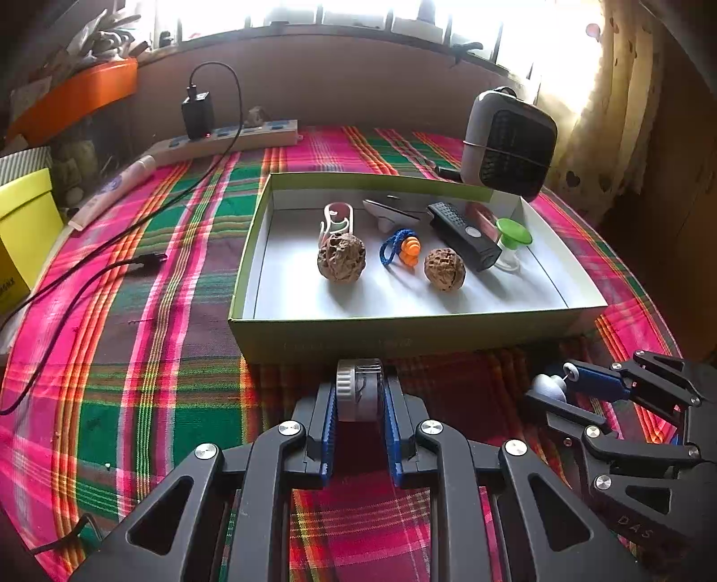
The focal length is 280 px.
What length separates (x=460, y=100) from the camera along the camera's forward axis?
46.9cm

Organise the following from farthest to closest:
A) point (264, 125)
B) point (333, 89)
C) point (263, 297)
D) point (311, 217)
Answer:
1. point (333, 89)
2. point (264, 125)
3. point (311, 217)
4. point (263, 297)

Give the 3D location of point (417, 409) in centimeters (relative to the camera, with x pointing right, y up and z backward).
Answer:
(2.0, -3.6, -8.9)

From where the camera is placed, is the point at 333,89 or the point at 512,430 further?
the point at 333,89

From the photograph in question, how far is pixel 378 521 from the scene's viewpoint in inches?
3.51

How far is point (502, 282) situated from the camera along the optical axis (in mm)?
190

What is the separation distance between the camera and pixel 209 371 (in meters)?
0.12

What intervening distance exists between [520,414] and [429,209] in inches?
6.46

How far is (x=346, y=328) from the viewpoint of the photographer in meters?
0.11

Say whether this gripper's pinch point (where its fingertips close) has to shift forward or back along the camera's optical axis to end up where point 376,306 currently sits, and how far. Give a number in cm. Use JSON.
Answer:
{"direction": "forward", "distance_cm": 3.2}

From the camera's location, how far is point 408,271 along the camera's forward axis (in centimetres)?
18.4

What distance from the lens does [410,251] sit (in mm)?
174

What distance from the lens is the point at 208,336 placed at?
13.7cm

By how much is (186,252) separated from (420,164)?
1.012 feet

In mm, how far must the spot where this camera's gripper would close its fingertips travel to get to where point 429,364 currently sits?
39

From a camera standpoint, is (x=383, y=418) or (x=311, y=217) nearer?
(x=383, y=418)

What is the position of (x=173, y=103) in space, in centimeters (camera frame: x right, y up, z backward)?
(-35.5, 38.5, -33.2)

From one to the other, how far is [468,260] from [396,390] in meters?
0.13

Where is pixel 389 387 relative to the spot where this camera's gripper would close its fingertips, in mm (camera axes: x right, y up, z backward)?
(12, 4, 30)

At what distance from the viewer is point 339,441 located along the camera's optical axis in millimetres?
112

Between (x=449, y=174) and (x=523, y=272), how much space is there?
0.18m

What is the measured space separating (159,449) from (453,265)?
19.2 cm

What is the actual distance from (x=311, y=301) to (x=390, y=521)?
123 millimetres

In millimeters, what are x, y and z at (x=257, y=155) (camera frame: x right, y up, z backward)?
(-134, 198, -311)

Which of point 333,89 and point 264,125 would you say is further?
point 333,89

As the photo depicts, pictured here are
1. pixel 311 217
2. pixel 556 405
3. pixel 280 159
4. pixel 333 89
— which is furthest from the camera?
pixel 333 89

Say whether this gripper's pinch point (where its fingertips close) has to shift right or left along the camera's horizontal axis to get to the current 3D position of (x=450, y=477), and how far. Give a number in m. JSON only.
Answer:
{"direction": "right", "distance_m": 0.023}
